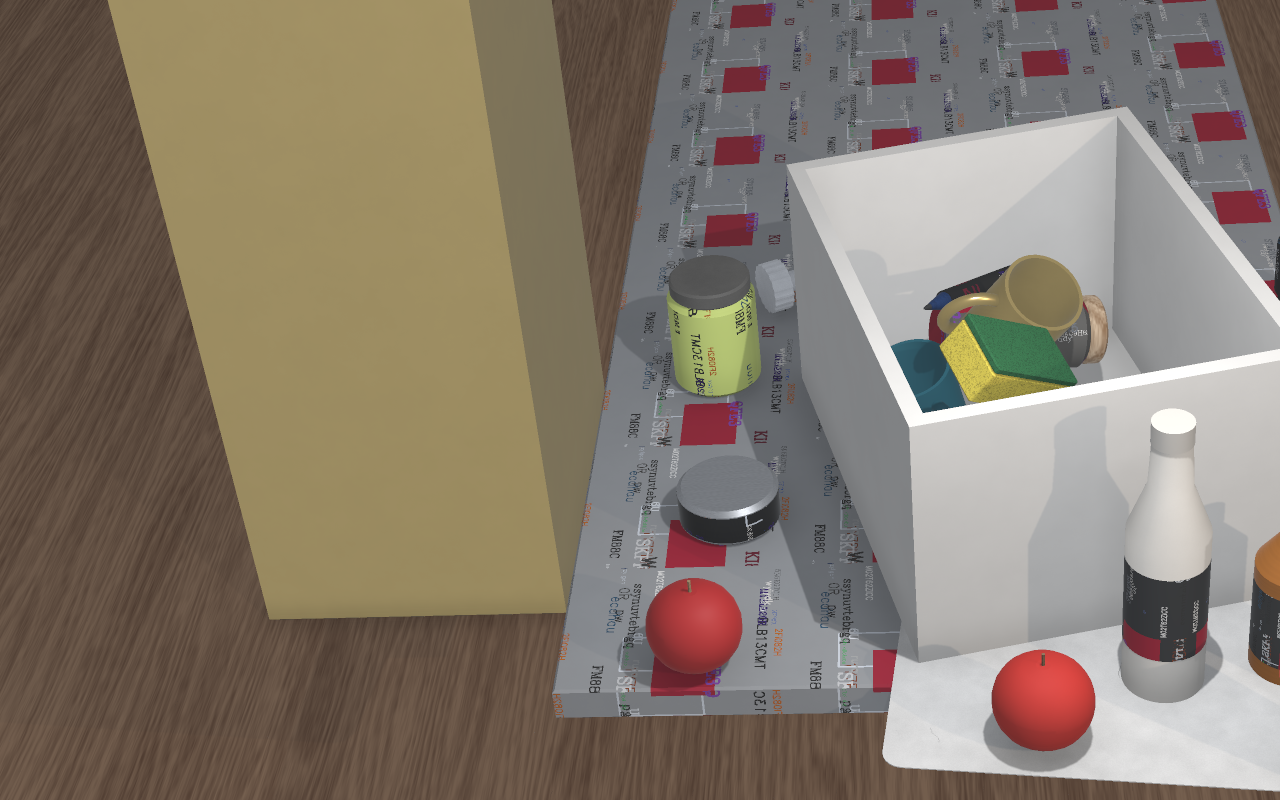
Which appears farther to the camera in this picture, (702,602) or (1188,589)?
(702,602)

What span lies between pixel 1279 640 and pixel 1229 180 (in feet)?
2.451

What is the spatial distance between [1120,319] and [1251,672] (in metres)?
0.446

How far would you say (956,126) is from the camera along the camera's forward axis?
234.0cm

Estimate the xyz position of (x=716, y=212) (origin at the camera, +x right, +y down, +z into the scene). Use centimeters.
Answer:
(7.9, -19.3, 224.2)

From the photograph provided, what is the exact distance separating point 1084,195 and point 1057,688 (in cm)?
54.7

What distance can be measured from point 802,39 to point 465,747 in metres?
1.000

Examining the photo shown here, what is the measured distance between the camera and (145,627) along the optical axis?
3.086 m

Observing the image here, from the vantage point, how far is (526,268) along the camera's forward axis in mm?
2797

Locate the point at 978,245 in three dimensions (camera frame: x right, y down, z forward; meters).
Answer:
(0.297, -0.136, 1.914)

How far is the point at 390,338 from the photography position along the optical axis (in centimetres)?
277.1

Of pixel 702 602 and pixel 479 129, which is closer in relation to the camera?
pixel 702 602

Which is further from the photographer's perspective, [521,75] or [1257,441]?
[521,75]

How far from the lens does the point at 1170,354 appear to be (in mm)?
1835

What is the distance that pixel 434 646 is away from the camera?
2.987 metres

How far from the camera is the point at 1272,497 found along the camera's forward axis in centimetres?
161.5

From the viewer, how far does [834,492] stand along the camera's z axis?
6.020 feet
